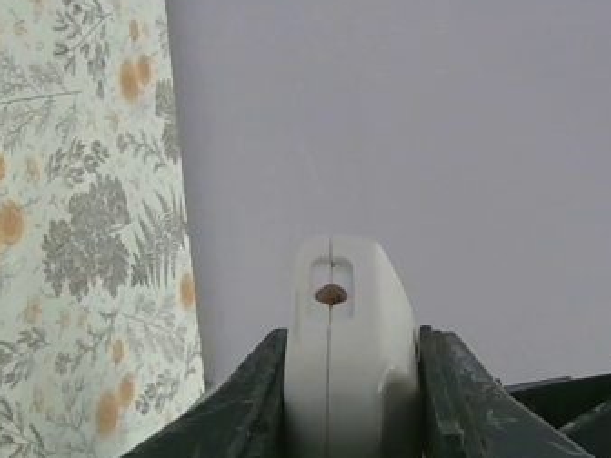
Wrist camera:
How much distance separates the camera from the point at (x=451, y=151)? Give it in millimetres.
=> 836
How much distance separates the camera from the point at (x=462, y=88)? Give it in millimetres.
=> 823
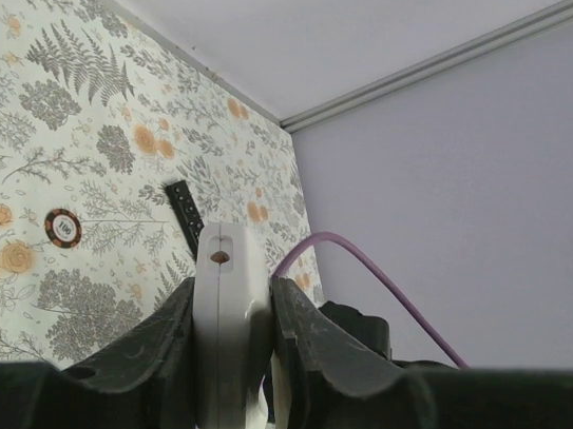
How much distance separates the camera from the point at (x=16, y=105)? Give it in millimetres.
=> 416
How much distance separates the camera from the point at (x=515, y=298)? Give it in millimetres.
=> 838
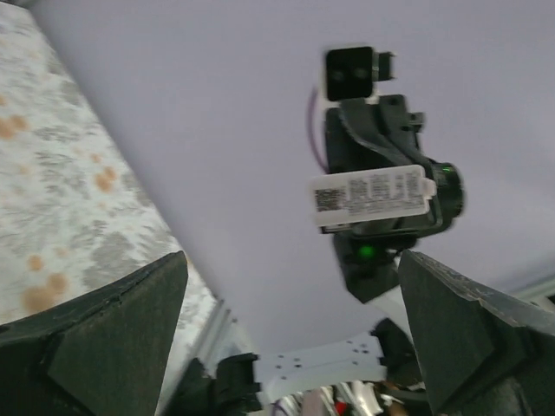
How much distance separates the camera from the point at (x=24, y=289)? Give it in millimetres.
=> 473
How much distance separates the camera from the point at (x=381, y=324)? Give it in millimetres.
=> 573
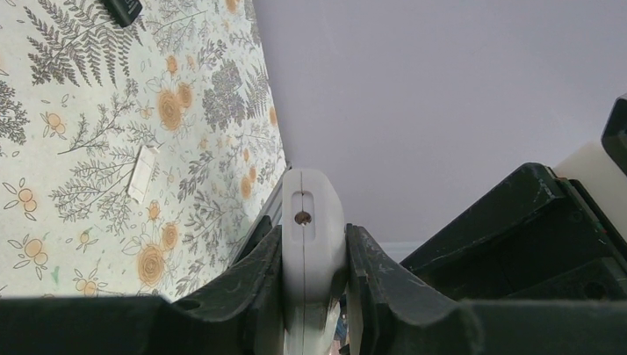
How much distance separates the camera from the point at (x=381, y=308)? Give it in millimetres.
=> 67
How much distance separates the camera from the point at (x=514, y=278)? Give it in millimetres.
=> 176
